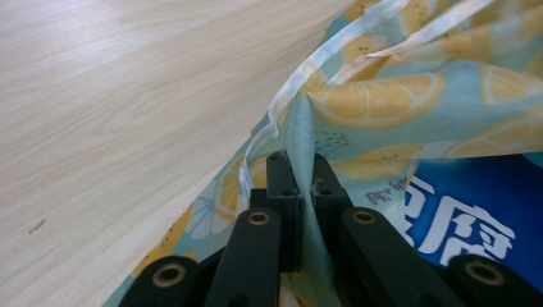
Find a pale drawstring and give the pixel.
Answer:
(301, 82)

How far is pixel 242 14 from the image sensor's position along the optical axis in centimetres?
23.8

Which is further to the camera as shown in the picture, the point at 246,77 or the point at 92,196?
the point at 246,77

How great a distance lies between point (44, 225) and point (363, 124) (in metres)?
0.185

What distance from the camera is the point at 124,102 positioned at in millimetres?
191

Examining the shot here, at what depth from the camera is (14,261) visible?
0.148m

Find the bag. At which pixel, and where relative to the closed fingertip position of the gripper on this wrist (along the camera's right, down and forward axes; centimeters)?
[357,109], offset (3.2, -2.9, 2.2)

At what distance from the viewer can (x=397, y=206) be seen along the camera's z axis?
0.159 metres

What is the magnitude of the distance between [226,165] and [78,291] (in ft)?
0.339

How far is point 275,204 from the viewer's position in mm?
80

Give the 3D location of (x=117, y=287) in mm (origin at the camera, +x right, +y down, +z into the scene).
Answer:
(-84, 72, 149)

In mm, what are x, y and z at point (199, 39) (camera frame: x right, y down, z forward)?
(-58, -92, 221)

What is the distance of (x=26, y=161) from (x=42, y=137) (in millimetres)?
17

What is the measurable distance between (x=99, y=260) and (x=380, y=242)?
15.6 centimetres

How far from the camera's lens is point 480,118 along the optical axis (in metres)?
0.138

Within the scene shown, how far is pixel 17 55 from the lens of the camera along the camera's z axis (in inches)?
7.67

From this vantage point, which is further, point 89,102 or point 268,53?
point 268,53

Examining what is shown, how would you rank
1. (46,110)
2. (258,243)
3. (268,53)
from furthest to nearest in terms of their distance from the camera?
1. (268,53)
2. (46,110)
3. (258,243)

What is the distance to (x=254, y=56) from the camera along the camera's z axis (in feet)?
0.727
